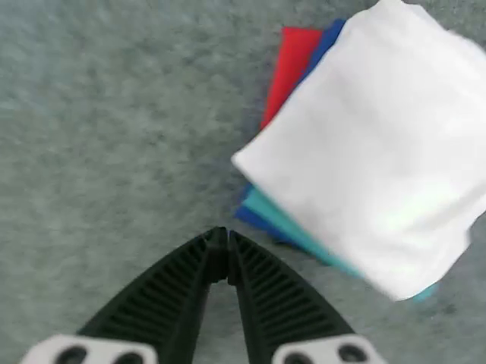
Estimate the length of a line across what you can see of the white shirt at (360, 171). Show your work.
Actual size ≈ 17.9 cm
Endpoints: (318, 257), (434, 20)
Apparent size = √((434 − 318)² + (257 − 20)²) = 264 px
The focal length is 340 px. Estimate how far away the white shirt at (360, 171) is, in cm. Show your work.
Distance from the camera = focal length × actual size / apparent size = 340 × 17.9 / 264 = 23.1 cm
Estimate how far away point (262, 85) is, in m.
0.291
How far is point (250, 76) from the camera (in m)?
0.289
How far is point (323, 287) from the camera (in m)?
0.304
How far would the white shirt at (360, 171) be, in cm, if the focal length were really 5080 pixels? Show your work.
Distance from the camera = focal length × actual size / apparent size = 5080 × 17.9 / 264 = 344.4 cm
